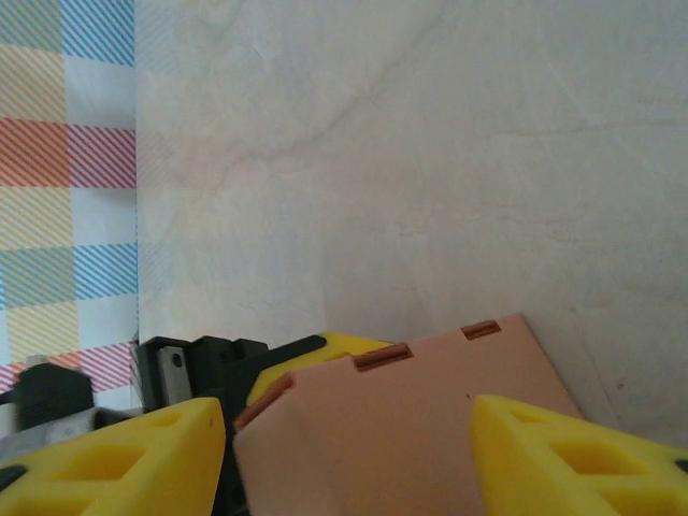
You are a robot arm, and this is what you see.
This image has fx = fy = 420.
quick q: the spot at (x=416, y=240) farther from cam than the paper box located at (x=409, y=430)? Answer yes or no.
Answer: Yes.
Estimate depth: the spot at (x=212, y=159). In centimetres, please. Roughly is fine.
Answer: Around 37 centimetres.
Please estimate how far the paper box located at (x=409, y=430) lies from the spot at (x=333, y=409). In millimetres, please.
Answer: Around 21 millimetres, point to point.
